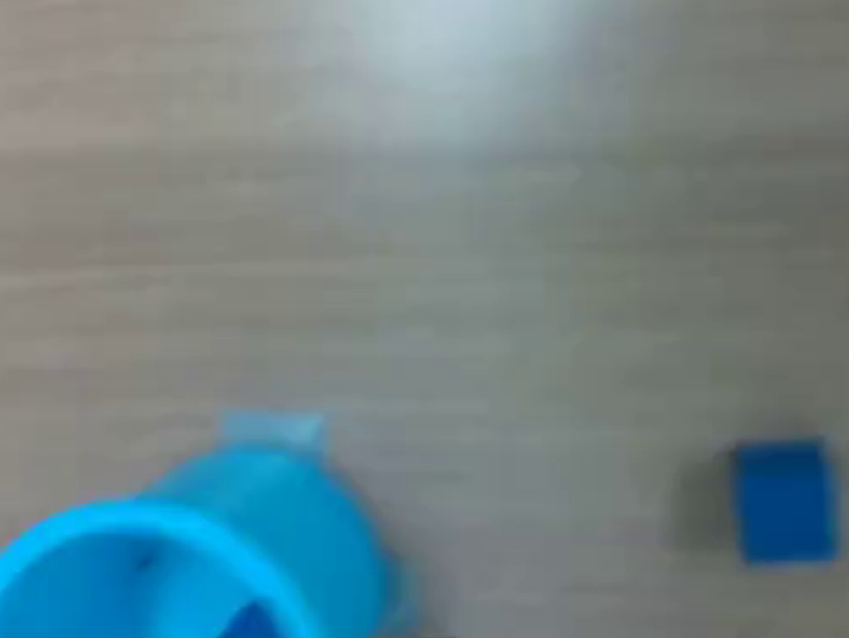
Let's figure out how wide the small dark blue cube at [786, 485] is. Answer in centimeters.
2.7 cm
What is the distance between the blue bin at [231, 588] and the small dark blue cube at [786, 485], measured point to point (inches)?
6.9 in
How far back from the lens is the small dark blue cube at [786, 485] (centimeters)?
28.4 cm
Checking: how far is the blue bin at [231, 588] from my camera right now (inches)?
13.1 in
